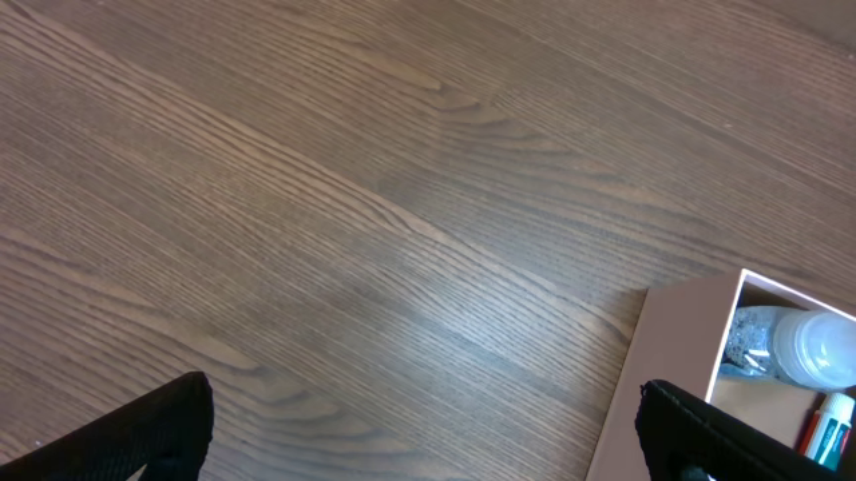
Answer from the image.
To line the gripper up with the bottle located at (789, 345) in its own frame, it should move 0.202 metres to the right and 0.086 metres down.
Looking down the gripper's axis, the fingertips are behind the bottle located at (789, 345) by 0.121 metres.
